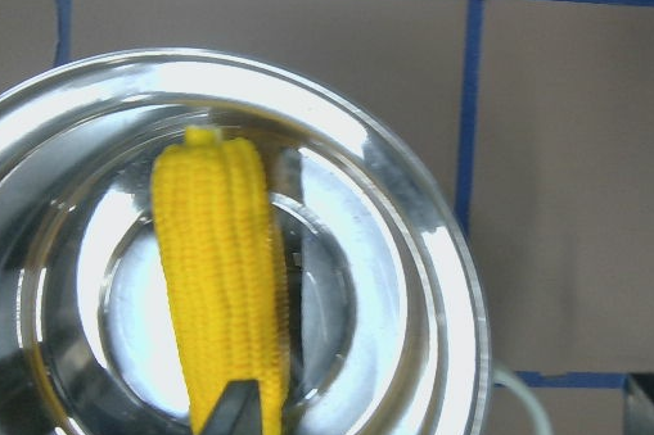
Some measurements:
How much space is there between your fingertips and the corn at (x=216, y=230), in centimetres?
My estimate: 15.7 centimetres.

